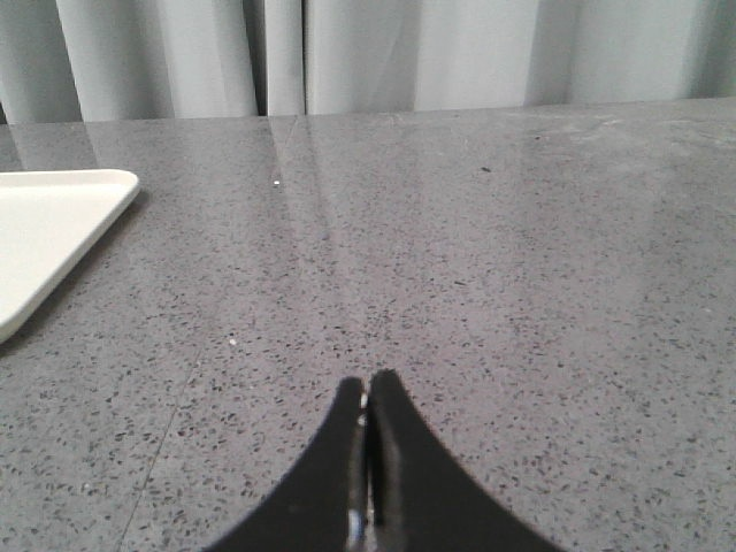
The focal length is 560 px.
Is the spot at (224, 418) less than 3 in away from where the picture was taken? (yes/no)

No

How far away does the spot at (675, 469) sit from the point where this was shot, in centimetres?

I'd say 18.9 cm.

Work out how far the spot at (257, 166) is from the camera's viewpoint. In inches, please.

Around 18.5 in.

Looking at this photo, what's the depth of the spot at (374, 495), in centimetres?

Depth: 9.4 cm.

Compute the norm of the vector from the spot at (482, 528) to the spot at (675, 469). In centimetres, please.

Just about 15.9 cm.

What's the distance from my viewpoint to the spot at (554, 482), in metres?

Around 0.187 m.

